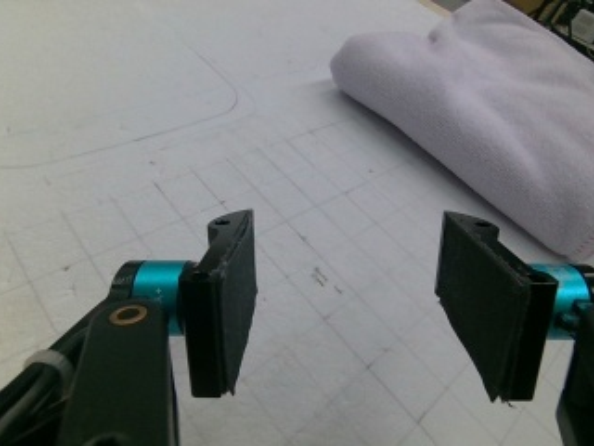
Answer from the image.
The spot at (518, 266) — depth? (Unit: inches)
Approx. 2.9 in.

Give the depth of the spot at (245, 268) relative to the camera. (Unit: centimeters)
Approx. 9.1 cm.

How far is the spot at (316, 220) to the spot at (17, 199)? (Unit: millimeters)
Approx. 125 mm.

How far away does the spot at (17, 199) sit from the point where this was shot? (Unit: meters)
Approx. 0.163 m.

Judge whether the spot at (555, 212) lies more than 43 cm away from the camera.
No.

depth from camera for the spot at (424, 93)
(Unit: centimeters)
Approx. 23.1 cm.

